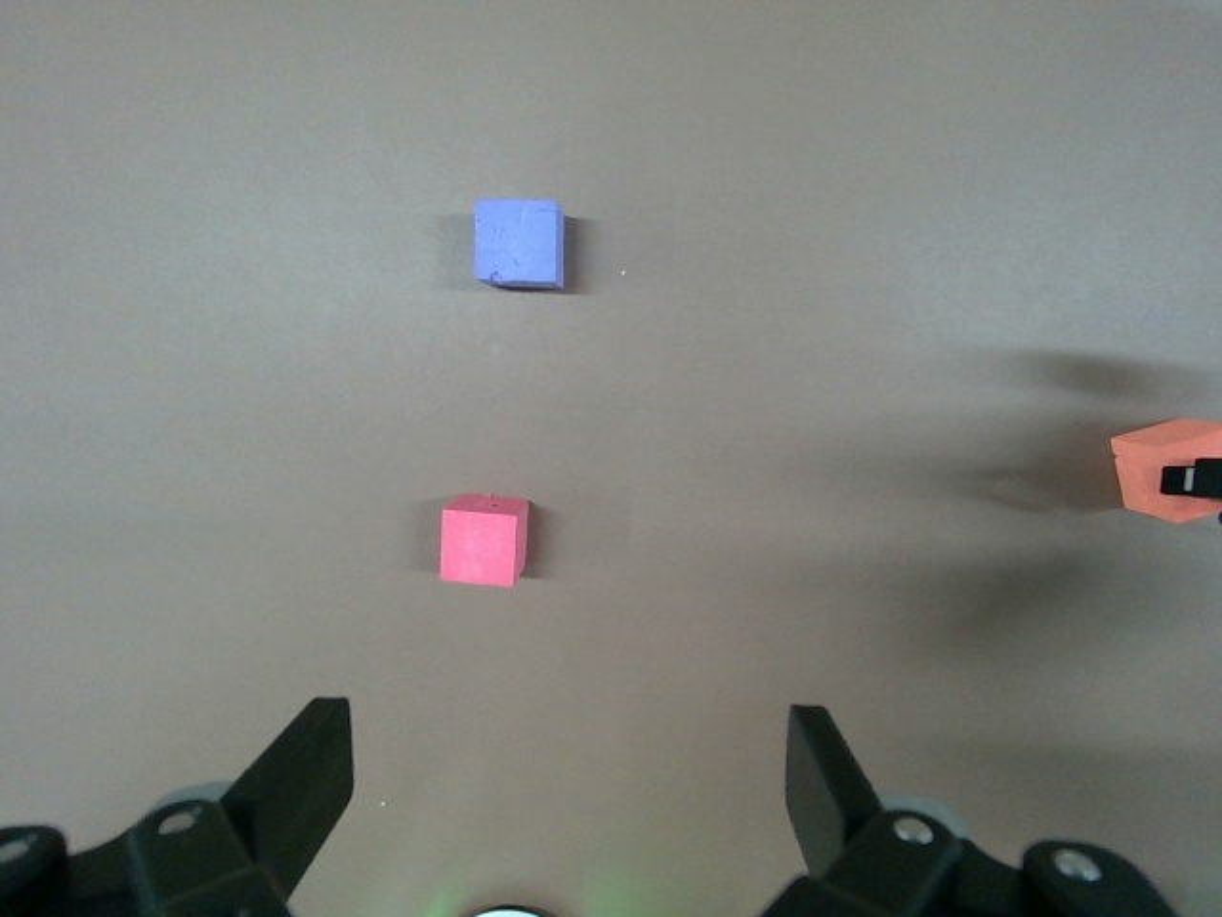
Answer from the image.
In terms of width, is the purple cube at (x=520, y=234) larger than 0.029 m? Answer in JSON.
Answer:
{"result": true}
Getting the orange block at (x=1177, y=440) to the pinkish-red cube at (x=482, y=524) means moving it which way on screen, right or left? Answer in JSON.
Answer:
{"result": "left"}
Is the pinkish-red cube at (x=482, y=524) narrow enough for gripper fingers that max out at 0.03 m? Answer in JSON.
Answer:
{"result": false}
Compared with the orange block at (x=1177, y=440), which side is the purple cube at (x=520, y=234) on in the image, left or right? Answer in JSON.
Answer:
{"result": "left"}
